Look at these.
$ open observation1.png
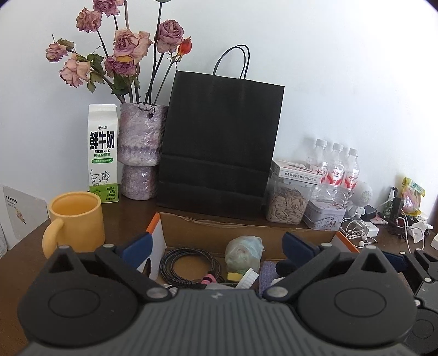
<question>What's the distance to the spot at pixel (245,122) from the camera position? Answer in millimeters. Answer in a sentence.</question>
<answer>In camera coordinates, the spot at pixel (245,122) has a depth of 431 mm.</answer>
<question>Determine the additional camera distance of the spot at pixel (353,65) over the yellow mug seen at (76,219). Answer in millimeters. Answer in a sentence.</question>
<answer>Compared with the yellow mug seen at (76,219), the spot at pixel (353,65) is farther from the lens by 223 mm.</answer>
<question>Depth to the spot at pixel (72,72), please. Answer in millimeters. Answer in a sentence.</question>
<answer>The spot at pixel (72,72) appears at a camera distance of 286 mm.</answer>
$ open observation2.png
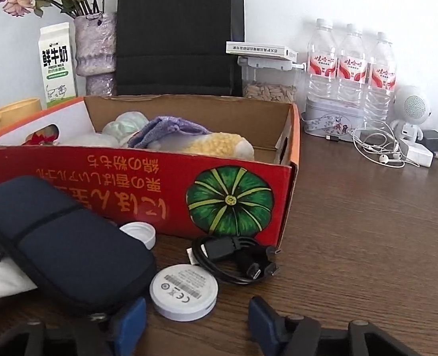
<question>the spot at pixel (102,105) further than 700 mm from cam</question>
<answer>No.</answer>
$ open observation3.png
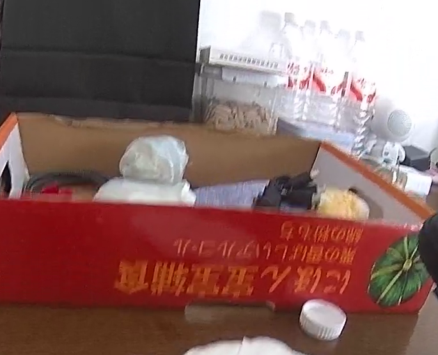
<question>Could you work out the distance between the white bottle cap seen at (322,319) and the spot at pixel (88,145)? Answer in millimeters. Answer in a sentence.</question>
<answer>In the real scene, the white bottle cap seen at (322,319) and the spot at pixel (88,145) are separated by 280 mm, point to point.</answer>
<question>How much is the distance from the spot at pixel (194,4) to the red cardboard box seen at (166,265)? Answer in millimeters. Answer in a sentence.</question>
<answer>Going straight from the spot at pixel (194,4) to the red cardboard box seen at (166,265) covers 426 mm.</answer>
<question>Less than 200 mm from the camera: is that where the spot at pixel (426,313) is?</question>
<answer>No.</answer>
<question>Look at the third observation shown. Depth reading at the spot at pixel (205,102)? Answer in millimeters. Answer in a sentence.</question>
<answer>The distance between the lens and the spot at pixel (205,102) is 645 mm.</answer>
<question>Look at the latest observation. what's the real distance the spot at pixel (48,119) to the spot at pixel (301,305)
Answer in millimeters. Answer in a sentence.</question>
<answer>The distance separating the spot at pixel (48,119) and the spot at pixel (301,305) is roughly 288 mm.</answer>
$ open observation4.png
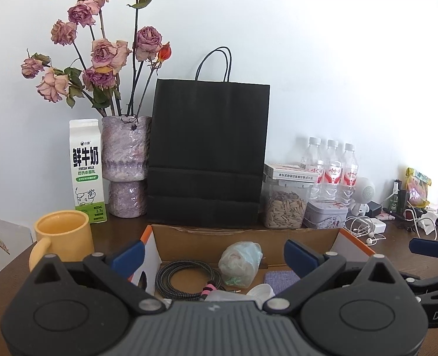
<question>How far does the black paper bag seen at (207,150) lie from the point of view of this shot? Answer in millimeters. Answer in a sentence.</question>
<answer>The camera's distance to the black paper bag seen at (207,150) comes out to 462 mm.</answer>
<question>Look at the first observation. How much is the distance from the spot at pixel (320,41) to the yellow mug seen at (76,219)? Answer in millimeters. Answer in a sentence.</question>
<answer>The estimated distance from the yellow mug seen at (76,219) to the spot at pixel (320,41) is 730 mm.</answer>
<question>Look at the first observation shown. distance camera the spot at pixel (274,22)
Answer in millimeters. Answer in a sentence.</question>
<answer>The spot at pixel (274,22) has a depth from the camera of 438 mm.</answer>
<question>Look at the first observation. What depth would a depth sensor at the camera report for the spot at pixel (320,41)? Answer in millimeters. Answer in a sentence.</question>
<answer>The scene depth at the spot at pixel (320,41) is 448 mm.</answer>
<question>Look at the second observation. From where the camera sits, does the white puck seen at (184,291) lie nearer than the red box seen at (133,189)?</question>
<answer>Yes.</answer>
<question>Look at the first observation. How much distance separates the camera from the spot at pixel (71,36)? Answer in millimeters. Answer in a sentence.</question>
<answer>The camera's distance to the spot at pixel (71,36) comes out to 437 mm.</answer>
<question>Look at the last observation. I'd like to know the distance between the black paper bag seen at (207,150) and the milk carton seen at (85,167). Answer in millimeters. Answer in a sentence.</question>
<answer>The actual distance between the black paper bag seen at (207,150) and the milk carton seen at (85,167) is close to 264 mm.</answer>
